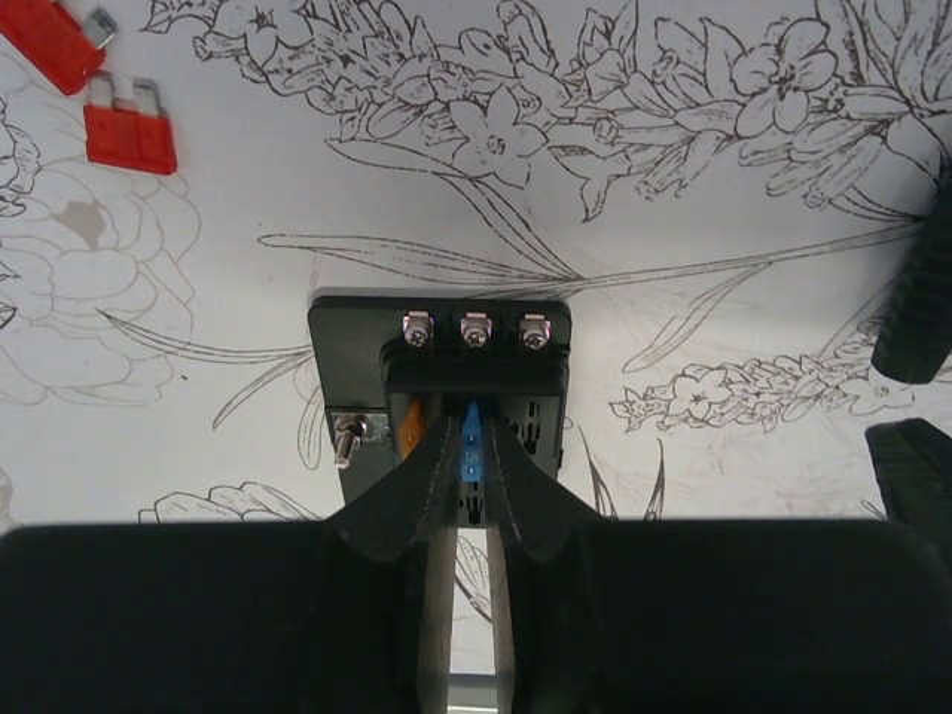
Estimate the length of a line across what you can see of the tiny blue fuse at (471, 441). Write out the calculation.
Physical size ≈ 2.1 cm
Edges: (471, 403), (471, 481)
Size in the image = 481 − 403 = 78 px
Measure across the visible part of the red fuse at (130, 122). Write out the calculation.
Physical size ≈ 1.9 cm
Edges: (85, 115), (172, 130)
Size in the image = √((172 − 85)² + (130 − 115)²) = 88 px
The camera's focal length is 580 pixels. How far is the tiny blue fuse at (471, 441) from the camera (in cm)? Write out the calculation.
Distance = focal length × physical size / size in the image = 580 × 2.1 / 78 = 15.6 cm
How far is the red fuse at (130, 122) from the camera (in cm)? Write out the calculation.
Distance = focal length × physical size / size in the image = 580 × 1.9 / 88 = 12.5 cm
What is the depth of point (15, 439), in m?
0.20
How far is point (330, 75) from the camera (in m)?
0.12
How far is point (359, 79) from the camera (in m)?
0.12
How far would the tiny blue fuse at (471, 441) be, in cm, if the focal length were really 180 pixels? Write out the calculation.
Distance = focal length × physical size / size in the image = 180 × 2.1 / 78 = 4.8 cm
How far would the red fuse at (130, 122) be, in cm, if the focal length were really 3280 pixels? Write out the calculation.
Distance = focal length × physical size / size in the image = 3280 × 1.9 / 88 = 70.8 cm
